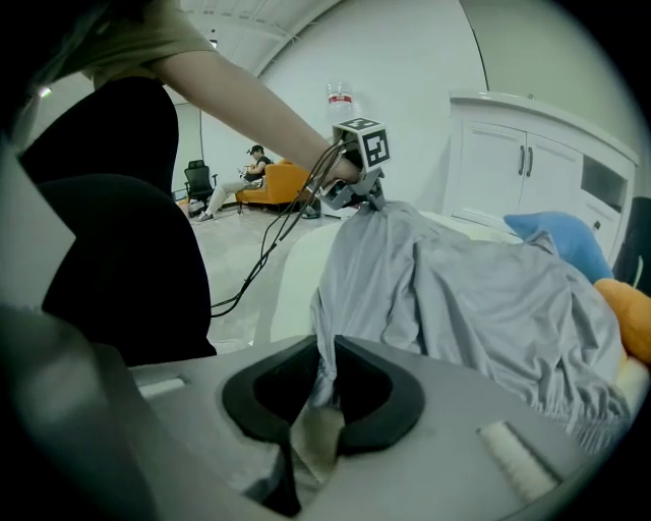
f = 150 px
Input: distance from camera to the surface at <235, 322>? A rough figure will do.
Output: The estimated depth of the surface at <235, 322> from the camera is 0.46 m.
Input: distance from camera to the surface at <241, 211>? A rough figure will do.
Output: The estimated depth of the surface at <241, 211> from the camera is 2.00 m.
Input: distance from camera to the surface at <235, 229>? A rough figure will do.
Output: The estimated depth of the surface at <235, 229> from the camera is 1.28 m.
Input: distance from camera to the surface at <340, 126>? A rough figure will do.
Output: The estimated depth of the surface at <340, 126> from the camera is 0.20 m.
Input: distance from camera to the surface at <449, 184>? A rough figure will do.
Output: The estimated depth of the surface at <449, 184> from the camera is 0.54 m.
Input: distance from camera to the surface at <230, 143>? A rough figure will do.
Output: The estimated depth of the surface at <230, 143> from the camera is 2.37 m.
